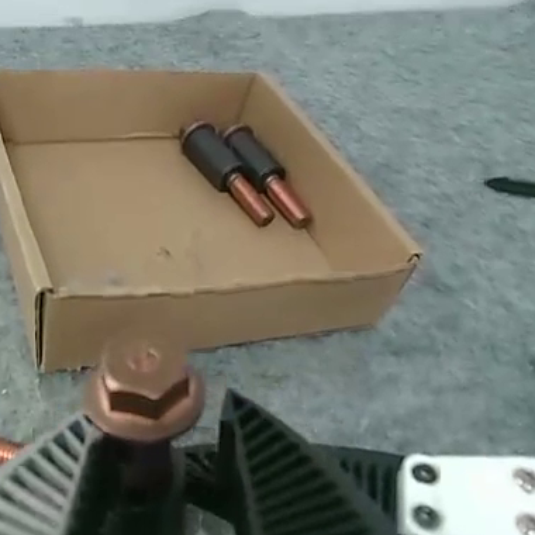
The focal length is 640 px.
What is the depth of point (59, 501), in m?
0.095
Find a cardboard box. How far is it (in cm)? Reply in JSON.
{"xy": [123, 241], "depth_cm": 33.9}
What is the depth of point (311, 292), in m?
0.277
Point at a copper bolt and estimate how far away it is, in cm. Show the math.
Location: (241, 189)
Edge pixels: (229, 176), (268, 223)
Size in pixels = √((268 - 229)² + (223 - 176)²) = 61 px
Real size ≈ 3.8 cm
Depth = focal length · real size / size in pixels = 640 · 3.8 / 61 = 39.9 cm
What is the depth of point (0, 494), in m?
0.097
